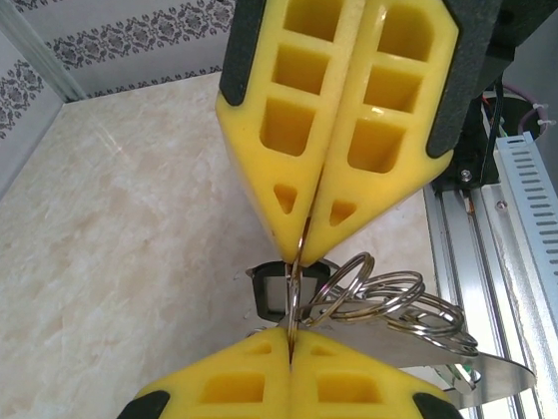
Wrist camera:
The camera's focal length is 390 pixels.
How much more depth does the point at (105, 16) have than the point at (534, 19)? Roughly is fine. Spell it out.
Sixty-five centimetres.
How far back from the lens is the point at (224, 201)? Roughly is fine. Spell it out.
Fifty-three centimetres.
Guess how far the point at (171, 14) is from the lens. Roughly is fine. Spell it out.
Seventy-five centimetres.
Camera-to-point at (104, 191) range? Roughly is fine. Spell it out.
Sixty-three centimetres.
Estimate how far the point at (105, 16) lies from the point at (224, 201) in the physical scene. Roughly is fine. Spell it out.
Fifty centimetres.
